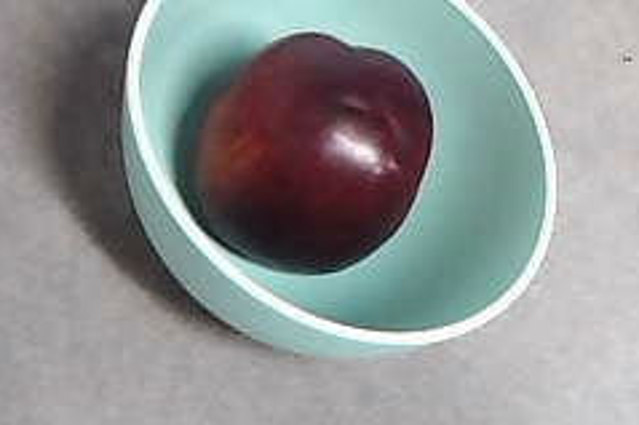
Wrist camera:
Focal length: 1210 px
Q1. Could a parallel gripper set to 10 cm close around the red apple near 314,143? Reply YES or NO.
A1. YES

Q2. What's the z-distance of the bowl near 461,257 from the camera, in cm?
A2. The bowl near 461,257 sits about 34.0 cm away.

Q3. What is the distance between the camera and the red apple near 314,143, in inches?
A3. The camera is 11.9 in from the red apple near 314,143.

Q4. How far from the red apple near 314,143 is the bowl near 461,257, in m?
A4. 0.060 m

